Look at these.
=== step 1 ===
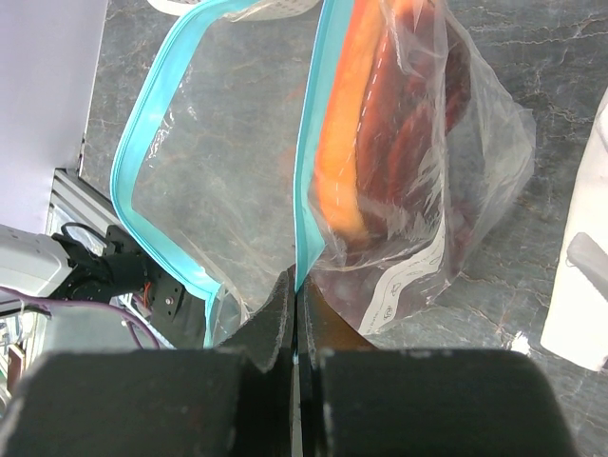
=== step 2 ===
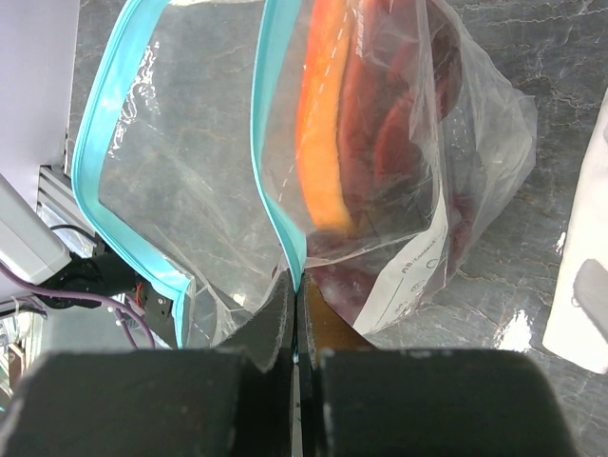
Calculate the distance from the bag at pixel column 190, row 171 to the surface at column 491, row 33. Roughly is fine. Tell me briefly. It comes to 14 in.
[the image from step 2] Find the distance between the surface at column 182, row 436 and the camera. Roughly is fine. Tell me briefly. It's about 1 in away.
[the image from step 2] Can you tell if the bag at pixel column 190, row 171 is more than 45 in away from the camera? Nope
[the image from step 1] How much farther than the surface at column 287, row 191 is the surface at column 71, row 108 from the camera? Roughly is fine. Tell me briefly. by 10 in
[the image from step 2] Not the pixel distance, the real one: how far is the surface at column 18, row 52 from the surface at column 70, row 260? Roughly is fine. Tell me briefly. Roughly 15 in.
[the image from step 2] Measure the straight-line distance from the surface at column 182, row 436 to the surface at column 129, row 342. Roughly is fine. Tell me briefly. That's roughly 26 in.
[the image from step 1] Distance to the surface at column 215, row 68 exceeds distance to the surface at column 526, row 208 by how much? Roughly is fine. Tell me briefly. The surface at column 215, row 68 is 6 in farther back.
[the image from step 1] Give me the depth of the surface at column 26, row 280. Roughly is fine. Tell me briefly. Its depth is about 16 in.
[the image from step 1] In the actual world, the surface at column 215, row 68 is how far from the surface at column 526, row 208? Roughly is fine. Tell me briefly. Roughly 15 in in a straight line.
